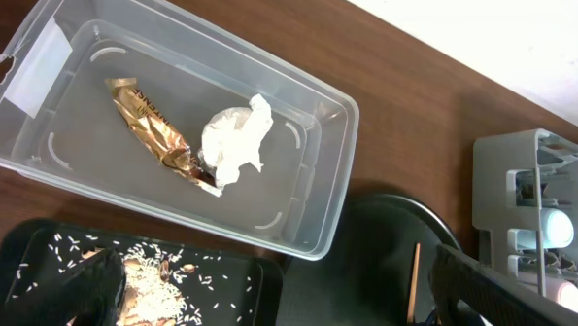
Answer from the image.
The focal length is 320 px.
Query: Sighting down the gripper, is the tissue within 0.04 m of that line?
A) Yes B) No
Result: B) No
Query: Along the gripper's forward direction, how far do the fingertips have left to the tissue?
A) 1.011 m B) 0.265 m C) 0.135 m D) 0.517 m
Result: B) 0.265 m
